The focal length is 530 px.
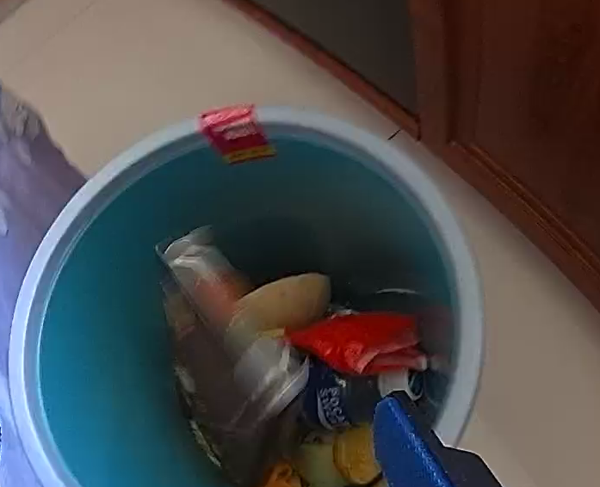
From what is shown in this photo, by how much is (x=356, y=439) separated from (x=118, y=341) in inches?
7.13

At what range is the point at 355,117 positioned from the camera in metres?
0.78

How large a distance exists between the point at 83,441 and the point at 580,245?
489 mm

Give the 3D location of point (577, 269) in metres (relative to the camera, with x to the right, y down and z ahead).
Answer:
(0.308, 0.025, 0.526)

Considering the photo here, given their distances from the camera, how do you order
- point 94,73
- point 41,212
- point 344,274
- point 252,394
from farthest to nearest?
point 94,73, point 41,212, point 344,274, point 252,394

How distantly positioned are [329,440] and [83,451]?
0.608 ft

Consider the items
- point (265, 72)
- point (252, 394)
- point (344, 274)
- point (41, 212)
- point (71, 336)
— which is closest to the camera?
point (71, 336)

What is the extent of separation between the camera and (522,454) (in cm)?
55.6

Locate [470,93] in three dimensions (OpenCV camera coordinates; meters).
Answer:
(0.175, -0.147, 0.497)

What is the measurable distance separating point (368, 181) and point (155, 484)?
0.22m

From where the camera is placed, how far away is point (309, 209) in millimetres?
335

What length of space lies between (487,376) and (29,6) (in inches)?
52.14

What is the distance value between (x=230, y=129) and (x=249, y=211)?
7.4cm

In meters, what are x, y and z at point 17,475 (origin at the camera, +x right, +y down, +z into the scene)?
(-0.116, 0.100, 0.186)

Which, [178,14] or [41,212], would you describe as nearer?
[41,212]

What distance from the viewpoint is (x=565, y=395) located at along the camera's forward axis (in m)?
0.57

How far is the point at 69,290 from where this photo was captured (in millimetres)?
281

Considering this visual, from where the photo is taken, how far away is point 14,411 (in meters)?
0.22

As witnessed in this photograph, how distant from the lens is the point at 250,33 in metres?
0.90

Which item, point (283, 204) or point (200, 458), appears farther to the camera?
point (200, 458)

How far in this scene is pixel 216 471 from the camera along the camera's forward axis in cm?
41.1

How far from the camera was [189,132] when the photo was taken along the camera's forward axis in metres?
0.28

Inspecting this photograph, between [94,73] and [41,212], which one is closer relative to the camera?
[41,212]
